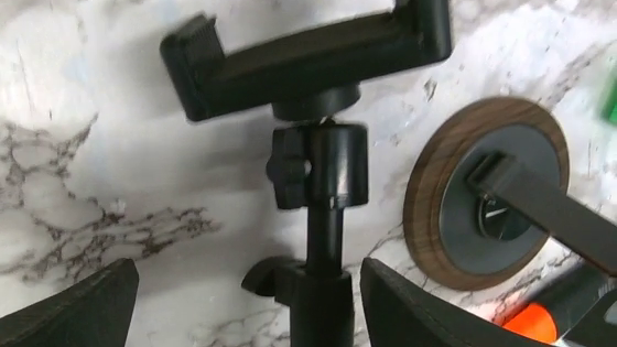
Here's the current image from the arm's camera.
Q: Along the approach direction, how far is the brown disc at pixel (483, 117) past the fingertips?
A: The brown disc at pixel (483, 117): 6.8 centimeters.
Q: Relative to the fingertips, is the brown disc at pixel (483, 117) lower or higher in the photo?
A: The brown disc at pixel (483, 117) is higher in the photo.
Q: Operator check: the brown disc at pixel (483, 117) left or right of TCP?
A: Right, judging by the image.
